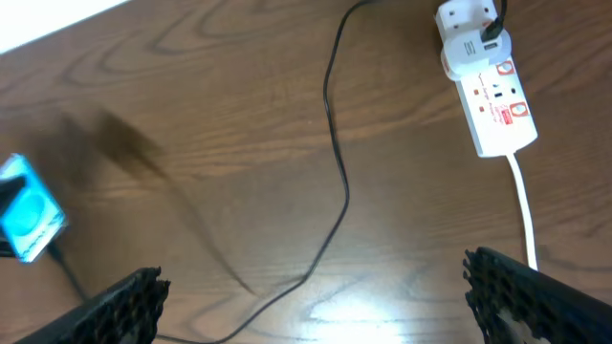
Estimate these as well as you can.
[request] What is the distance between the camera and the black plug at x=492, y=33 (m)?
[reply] 0.35 metres.
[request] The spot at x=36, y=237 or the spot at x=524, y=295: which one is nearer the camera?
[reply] The spot at x=524, y=295.
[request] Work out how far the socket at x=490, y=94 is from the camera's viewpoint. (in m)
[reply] 0.38 metres.
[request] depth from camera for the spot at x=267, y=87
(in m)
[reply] 0.48 metres.
